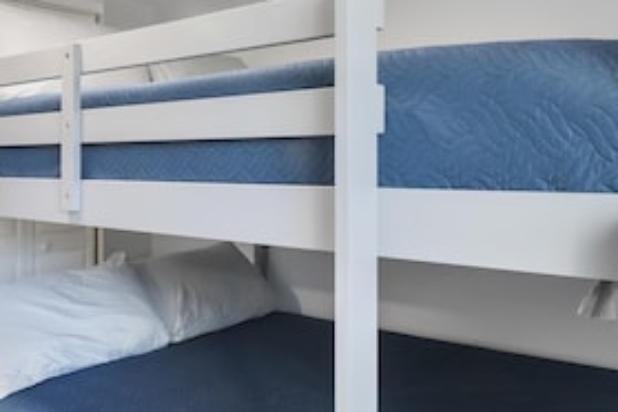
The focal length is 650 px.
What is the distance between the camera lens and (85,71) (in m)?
1.44

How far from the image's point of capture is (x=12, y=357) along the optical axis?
191cm

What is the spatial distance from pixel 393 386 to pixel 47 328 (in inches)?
42.5

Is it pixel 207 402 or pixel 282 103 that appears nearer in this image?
pixel 282 103

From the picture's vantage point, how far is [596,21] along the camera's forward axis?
83.0 inches

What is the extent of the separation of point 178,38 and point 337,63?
41cm

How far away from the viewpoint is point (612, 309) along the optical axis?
917mm

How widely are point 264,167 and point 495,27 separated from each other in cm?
156

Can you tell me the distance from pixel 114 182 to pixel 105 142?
9 centimetres

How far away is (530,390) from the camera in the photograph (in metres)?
1.88

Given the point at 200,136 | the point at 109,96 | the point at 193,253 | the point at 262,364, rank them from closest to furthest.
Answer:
the point at 200,136 < the point at 109,96 < the point at 262,364 < the point at 193,253

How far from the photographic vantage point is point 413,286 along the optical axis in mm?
2586

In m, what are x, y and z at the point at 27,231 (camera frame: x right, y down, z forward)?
(-1.28, 0.11, 2.98)

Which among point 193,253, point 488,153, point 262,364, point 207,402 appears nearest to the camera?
point 488,153

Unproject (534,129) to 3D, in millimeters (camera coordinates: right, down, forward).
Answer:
(302, -103, 859)

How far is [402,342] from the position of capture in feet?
8.05

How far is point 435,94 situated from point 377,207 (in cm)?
19

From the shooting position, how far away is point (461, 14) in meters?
2.43

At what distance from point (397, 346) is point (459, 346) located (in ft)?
0.73

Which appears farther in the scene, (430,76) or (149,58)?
(149,58)

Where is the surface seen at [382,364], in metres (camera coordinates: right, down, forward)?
(0.25, 0.53, 2.21)

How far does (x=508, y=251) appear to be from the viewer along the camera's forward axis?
87cm
